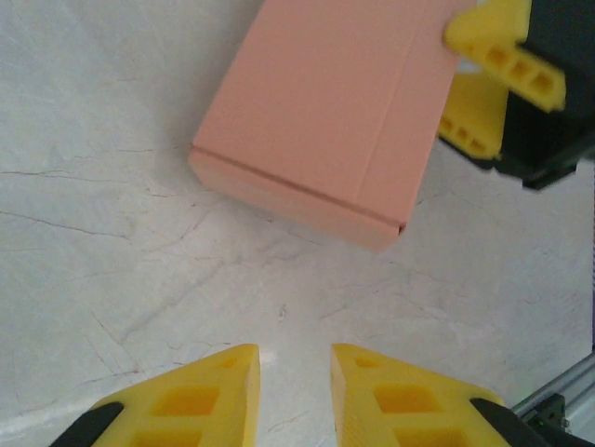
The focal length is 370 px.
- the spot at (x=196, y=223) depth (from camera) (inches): 7.8
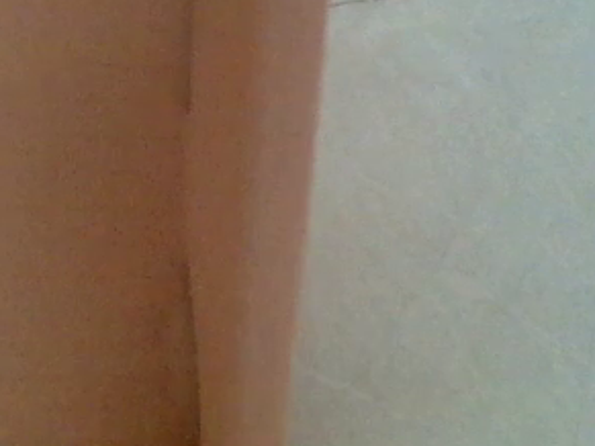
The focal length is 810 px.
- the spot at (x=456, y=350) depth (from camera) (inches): 4.3
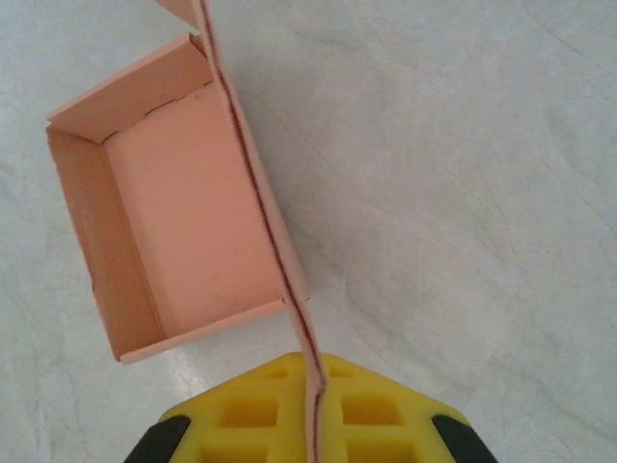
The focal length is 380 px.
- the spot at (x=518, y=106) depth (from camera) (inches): 8.6
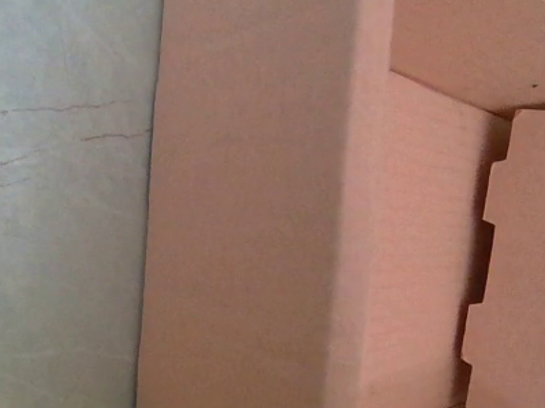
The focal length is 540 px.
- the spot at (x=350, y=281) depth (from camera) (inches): 2.5
